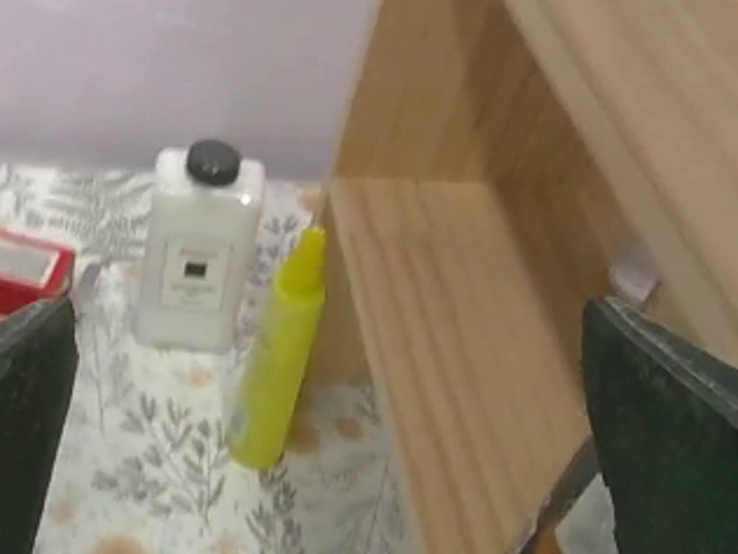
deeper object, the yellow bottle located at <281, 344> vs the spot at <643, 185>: yellow bottle located at <281, 344>
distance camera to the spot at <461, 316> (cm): 50.8
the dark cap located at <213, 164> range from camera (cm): 59.8
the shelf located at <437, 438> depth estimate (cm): 44.8
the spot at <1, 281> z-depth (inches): 26.2
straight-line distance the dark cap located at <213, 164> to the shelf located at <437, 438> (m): 0.252
